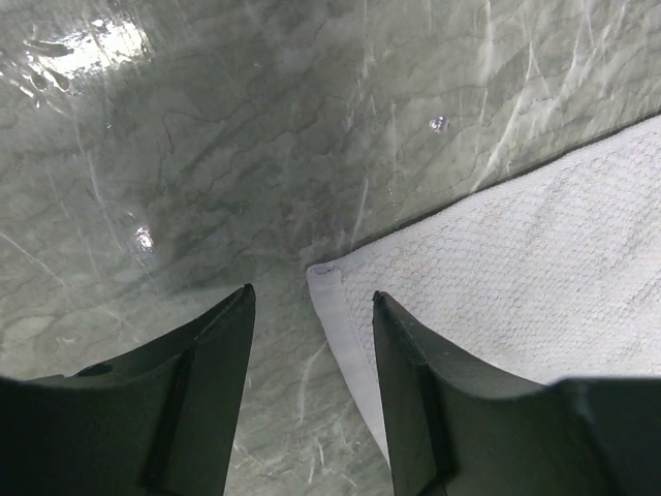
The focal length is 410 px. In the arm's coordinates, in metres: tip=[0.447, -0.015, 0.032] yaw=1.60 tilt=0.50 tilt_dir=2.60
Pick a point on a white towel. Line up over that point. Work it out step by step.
White towel: at (535, 273)
Where the gripper would land: (301, 274)
Gap right in the image: about 0.122 m
Gap up in the image: about -0.019 m
Image right, in the arm's axes = (cos(yaw), sin(yaw)) = (cos(1.60), sin(1.60)) = (-0.029, 1.000)
Image up, in the arm's axes = (-sin(yaw), cos(yaw)) = (-1.000, -0.029)
Move = gap right * image right + gap up * image up = 0.122 * (-0.029, 1.000) + (-0.019) * (-1.000, -0.029) = (0.015, 0.123) m
Target = tip + move = (0.447, -0.015) + (0.015, 0.123) = (0.462, 0.108) m
Distance to move = sqrt(0.015^2 + 0.123^2) = 0.124 m
Already lined up (within 0.02 m)? 0.124 >= 0.02, so no
